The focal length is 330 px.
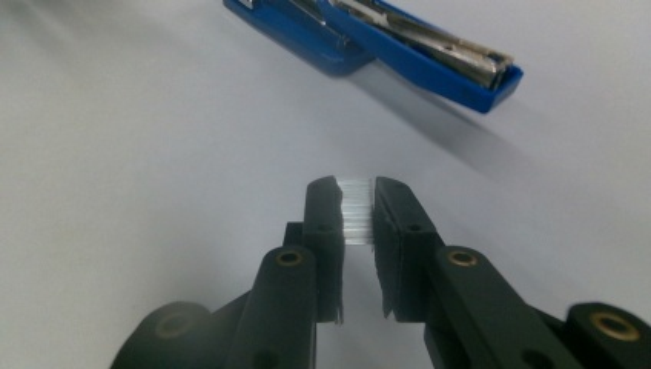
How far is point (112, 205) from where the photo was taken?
0.156m

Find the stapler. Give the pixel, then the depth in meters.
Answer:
(384,39), 0.163 meters

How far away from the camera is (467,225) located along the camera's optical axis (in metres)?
0.141

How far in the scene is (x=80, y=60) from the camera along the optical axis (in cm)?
22.1

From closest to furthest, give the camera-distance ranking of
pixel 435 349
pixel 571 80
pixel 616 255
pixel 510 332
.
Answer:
pixel 510 332 → pixel 435 349 → pixel 616 255 → pixel 571 80

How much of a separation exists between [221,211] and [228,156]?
0.105 feet

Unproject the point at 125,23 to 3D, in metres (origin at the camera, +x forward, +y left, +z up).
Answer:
(0.243, 0.147, 0.117)

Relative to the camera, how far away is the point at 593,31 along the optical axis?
20.9cm

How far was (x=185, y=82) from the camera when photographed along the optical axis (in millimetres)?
202

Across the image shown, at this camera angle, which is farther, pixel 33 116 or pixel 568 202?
pixel 33 116

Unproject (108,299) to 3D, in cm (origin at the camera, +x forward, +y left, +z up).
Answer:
(13.1, 8.6, -4.6)

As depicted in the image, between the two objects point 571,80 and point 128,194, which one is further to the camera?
point 571,80

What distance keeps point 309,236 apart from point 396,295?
0.98 inches

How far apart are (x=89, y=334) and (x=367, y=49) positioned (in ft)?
0.584

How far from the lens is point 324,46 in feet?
0.641

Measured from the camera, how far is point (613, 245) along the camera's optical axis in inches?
5.23

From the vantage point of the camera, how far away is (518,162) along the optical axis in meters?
0.157

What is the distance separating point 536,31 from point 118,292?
272 mm
